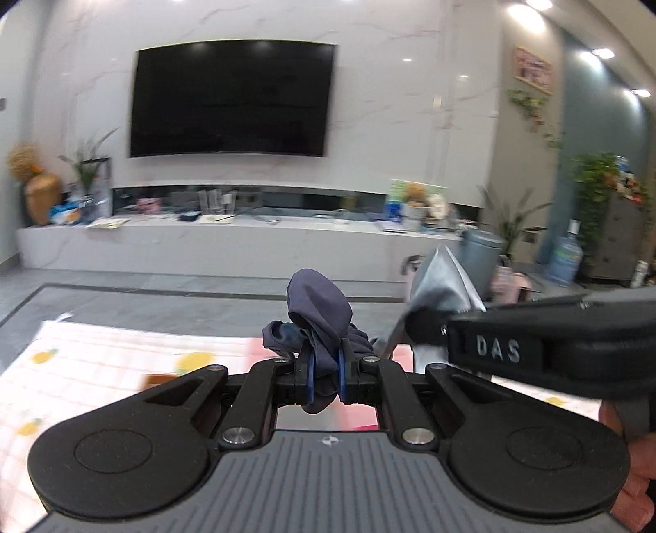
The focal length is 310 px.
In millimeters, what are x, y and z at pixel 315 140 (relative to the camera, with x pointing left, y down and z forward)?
(73, -734, 1565)

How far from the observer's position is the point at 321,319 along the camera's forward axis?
13.6 cm

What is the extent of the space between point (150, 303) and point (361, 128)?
4.926 feet

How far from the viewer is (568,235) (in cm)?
203.4

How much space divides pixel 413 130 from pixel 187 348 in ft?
5.783

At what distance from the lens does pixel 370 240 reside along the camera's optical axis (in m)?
1.678

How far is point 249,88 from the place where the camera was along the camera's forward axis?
1.393 m

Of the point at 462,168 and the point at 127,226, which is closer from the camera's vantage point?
the point at 127,226

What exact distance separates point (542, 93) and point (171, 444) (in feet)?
8.966

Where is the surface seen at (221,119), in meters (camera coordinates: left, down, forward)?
(0.587, -0.848, 1.445)

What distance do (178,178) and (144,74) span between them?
70.8cm

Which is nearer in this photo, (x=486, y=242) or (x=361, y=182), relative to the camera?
(x=486, y=242)

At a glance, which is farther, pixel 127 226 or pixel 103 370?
pixel 127 226

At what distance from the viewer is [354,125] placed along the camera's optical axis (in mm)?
1642

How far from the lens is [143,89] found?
4.191 feet

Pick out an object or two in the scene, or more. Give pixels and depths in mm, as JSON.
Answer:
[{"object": "long low shelf", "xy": [230, 242], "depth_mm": 1583}, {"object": "white checked mat", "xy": [103, 361], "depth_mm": 392}, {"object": "dark television", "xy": [232, 99], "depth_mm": 1406}, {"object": "navy cloth", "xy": [322, 312], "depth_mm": 142}]

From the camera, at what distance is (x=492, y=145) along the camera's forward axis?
1780 millimetres

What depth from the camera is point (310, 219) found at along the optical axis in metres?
1.769
